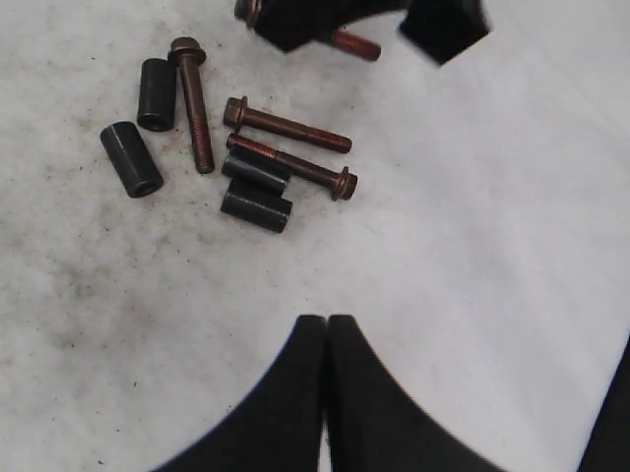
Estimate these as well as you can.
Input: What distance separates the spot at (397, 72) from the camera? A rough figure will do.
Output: 32 centimetres.
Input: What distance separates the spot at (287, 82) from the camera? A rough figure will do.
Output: 29 centimetres.
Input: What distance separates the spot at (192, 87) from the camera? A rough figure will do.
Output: 26 centimetres.
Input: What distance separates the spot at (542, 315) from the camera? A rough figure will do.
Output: 29 centimetres.
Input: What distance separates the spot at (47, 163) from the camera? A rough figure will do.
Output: 23 centimetres.
